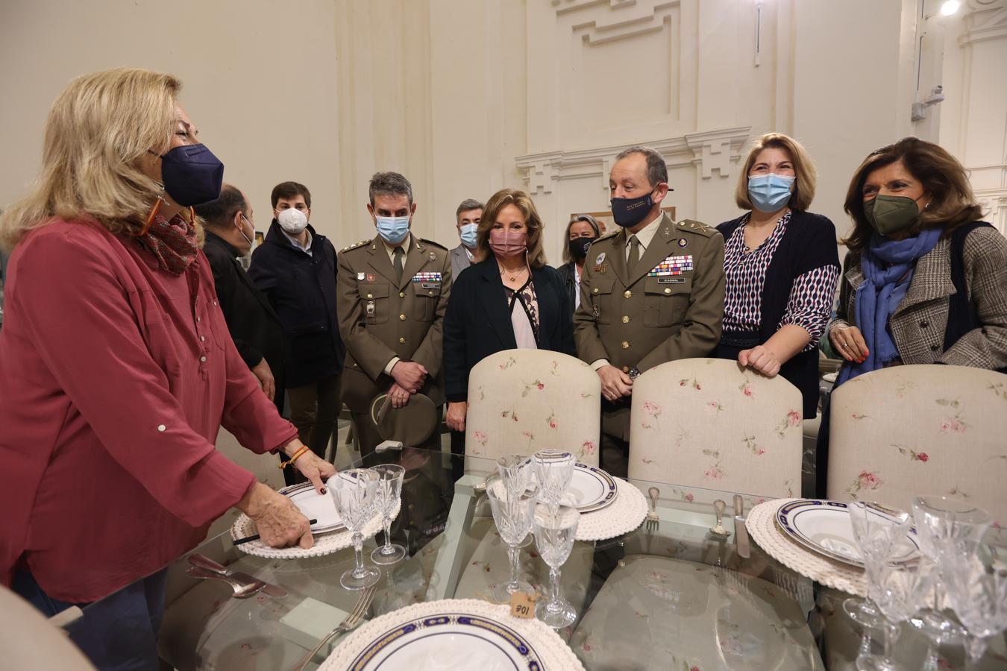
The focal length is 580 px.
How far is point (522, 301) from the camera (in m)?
2.034
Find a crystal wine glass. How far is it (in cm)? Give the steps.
Location: (555, 556)
Edges: (555, 628), (556, 503)
Size in pixels = sqrt((556 - 555)^2 + (628 - 503)^2) = 125 px
Real size: about 19.5 cm
Distance = focal length * real size / size in pixels = 580 * 19.5 / 125 = 90.5 cm
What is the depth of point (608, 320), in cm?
194.6
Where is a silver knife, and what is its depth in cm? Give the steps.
Location: (233, 575)
Edges: (189, 556), (286, 595)
Size in pixels = sqrt((286 - 189)^2 + (595 - 556)^2) = 105 px
Real size: about 18.6 cm
Distance = focal length * real size / size in pixels = 580 * 18.6 / 105 = 102.7 cm
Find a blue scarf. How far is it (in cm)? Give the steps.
Location: (884, 295)
Edges: (838, 385), (924, 228)
Size in pixels = sqrt((924 - 838)^2 + (385 - 228)^2) = 179 px
Real size: about 52.7 cm
Distance = focal length * real size / size in pixels = 580 * 52.7 / 179 = 170.8 cm
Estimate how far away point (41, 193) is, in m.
0.984
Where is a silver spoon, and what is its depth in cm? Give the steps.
Location: (229, 581)
Edges: (186, 569), (258, 590)
Size in pixels = sqrt((258 - 186)^2 + (590 - 569)^2) = 75 px
Real size: about 12.8 cm
Distance = focal length * real size / size in pixels = 580 * 12.8 / 75 = 99.0 cm
